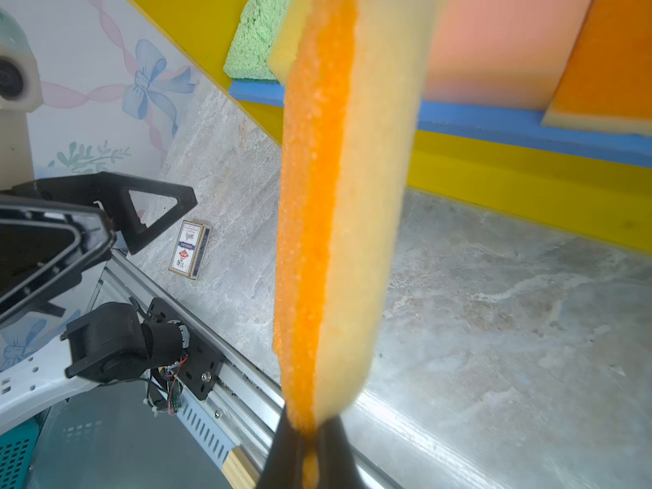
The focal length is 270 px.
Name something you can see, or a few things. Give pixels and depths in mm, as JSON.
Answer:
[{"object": "small printed box", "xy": [190, 250], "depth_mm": 455}]

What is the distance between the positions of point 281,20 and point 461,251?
0.909 feet

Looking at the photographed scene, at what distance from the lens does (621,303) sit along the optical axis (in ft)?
0.801

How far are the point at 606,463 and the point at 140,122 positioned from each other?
806mm

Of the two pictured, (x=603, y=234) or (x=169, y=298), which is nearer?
(x=603, y=234)

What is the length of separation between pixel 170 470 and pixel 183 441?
46 mm

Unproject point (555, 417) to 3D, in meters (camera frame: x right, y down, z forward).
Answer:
(0.194, 0.138, 0.246)

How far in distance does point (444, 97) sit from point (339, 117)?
0.520 feet

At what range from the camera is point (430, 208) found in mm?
323

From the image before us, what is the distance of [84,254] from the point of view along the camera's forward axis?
0.408ft

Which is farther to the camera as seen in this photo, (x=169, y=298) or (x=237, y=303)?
(x=169, y=298)

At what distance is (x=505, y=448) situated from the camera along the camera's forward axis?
0.254m

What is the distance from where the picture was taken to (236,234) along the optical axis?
0.442m

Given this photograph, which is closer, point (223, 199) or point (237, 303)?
point (237, 303)

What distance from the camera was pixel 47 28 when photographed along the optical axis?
409mm

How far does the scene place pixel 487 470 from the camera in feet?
0.841

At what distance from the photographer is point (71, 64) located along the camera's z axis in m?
0.444

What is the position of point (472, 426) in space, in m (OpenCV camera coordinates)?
(0.137, 0.160, 0.267)
